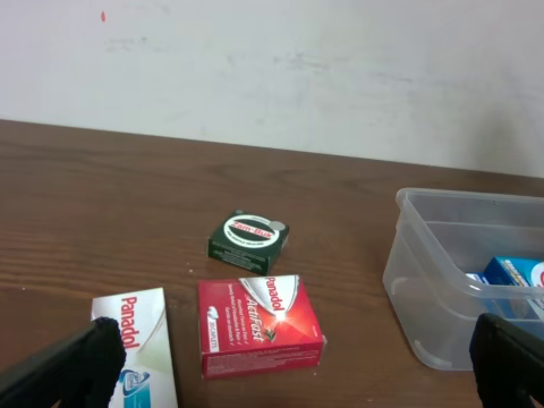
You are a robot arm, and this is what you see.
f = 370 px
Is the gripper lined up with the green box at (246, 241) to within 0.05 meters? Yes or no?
No.
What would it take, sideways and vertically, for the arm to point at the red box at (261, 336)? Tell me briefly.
Shift 0.019 meters left and 0.126 meters down.
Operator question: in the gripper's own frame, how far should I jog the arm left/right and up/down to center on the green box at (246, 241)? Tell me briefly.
Move 0.041 meters left and 0.117 meters down.
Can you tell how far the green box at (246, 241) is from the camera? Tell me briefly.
I'd say 0.358 meters.
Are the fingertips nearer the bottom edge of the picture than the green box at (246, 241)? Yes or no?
Yes.
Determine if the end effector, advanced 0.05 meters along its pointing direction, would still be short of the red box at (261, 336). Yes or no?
Yes.
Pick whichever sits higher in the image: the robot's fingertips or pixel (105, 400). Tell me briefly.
In the image, the robot's fingertips appear higher than pixel (105, 400).
